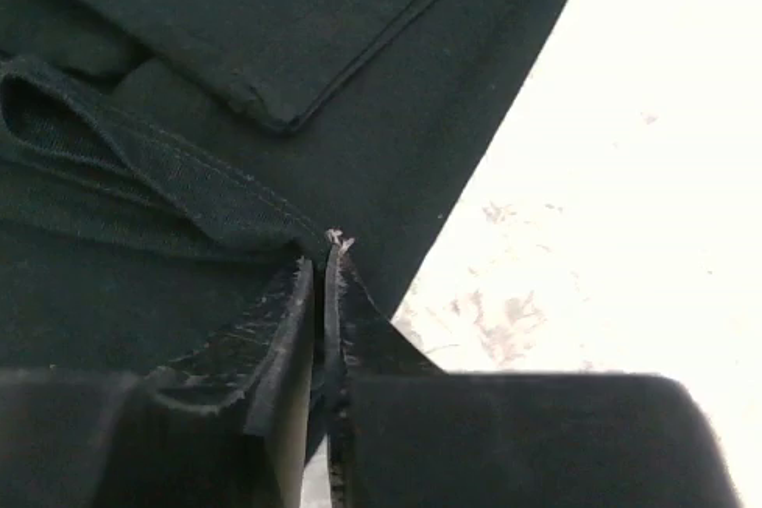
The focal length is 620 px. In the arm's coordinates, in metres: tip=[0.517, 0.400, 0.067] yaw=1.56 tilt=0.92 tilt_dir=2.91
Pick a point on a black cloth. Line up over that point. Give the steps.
Black cloth: pixel (145, 53)
Where the gripper would land: (291, 253)
Error right in the image ≈ -0.042 m
Error up in the image ≈ 0.057 m
Image right, in the arm's axes = (cos(yaw), sin(yaw)) = (cos(1.56), sin(1.56)) = (0.011, 1.000)
Image up, in the arm's axes = (-sin(yaw), cos(yaw)) = (-1.000, 0.011)
Move = error right × image right + error up × image up = -0.042 × (0.011, 1.000) + 0.057 × (-1.000, 0.011) = (-0.057, -0.041) m
New position = tip + move = (0.517, 0.400) + (-0.057, -0.041) = (0.460, 0.359) m
Distance to move = √((-0.057)² + (-0.041)²) = 0.070 m
Lined up to begin with (within 0.02 m)? 0.070 ≥ 0.02, so no
